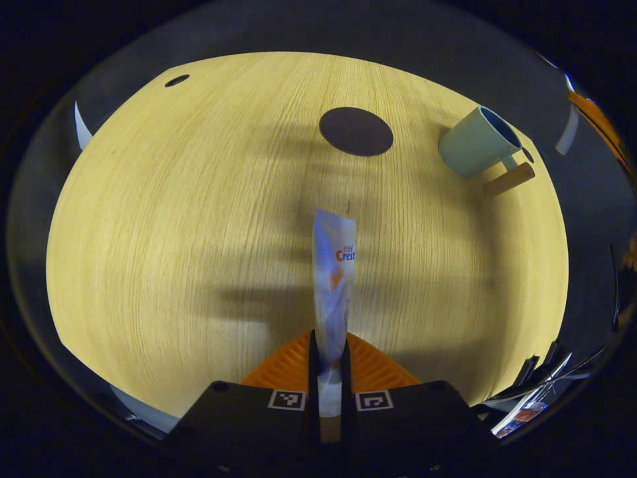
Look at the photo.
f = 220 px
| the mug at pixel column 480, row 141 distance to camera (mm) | 182 |
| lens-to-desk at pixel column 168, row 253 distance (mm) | 183 |
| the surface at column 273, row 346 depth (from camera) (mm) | 175 |
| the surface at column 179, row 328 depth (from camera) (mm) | 166 |
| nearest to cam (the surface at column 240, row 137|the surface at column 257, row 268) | surface at column 257, row 268 |
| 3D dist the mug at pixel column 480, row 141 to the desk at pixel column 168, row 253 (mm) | 392 |
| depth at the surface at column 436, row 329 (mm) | 190 |
